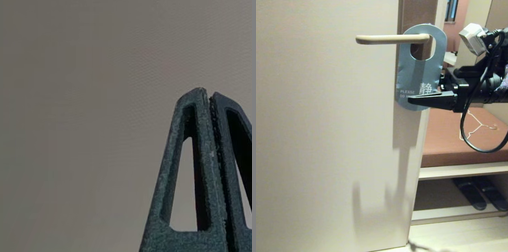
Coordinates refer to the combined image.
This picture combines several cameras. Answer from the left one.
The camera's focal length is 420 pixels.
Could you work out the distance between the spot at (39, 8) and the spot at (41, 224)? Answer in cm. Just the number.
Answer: 33.3
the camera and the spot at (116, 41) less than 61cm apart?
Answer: yes
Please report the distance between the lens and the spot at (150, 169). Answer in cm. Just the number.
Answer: 56.1
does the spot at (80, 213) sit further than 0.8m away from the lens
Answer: no
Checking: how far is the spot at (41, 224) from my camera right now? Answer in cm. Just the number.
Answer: 62.4
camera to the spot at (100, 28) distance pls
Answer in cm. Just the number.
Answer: 42.6
